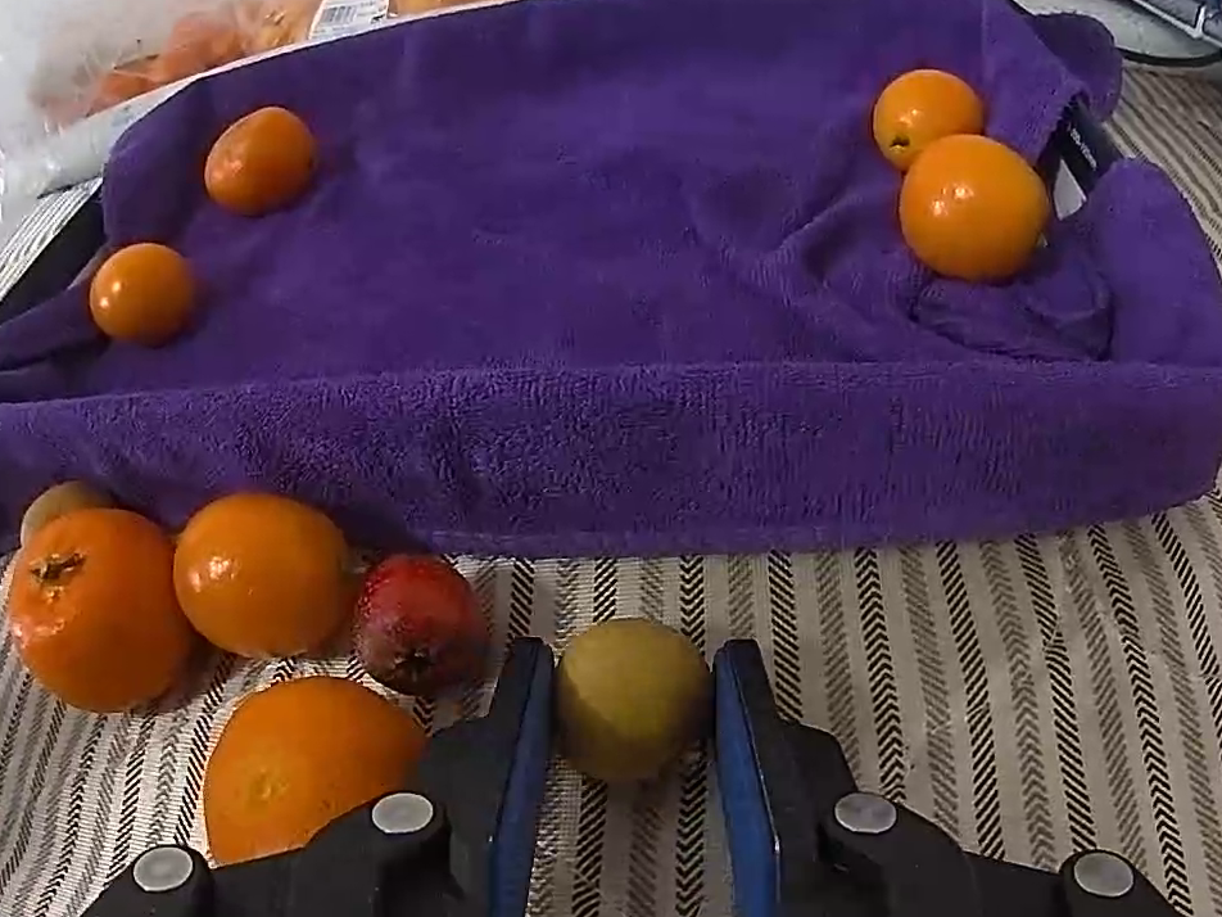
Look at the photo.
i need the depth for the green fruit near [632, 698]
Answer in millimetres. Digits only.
105
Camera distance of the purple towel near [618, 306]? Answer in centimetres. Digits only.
18.0
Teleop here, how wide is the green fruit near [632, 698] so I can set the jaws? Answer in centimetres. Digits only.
2.1
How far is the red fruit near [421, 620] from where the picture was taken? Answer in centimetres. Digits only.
12.2
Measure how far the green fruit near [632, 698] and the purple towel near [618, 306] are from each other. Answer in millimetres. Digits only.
101
